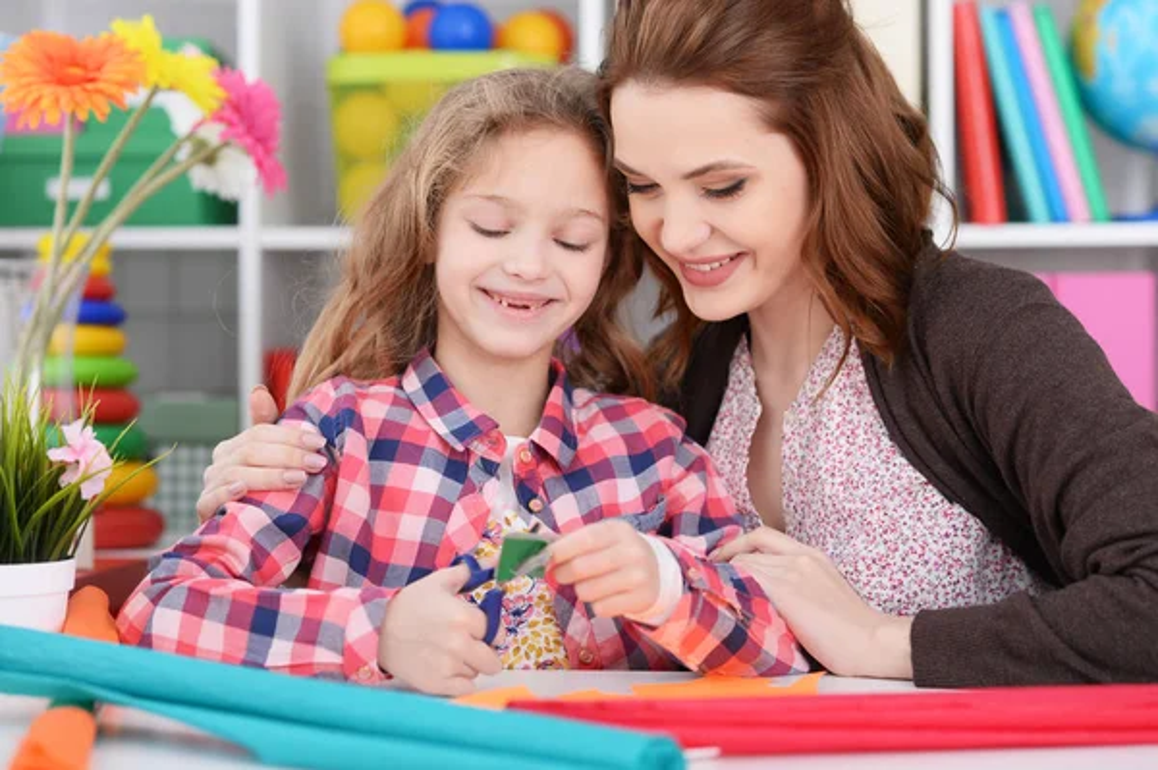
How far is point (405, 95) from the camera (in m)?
2.38
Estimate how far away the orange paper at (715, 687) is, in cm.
107.5
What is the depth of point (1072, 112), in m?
2.25
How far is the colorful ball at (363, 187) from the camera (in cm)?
237.7
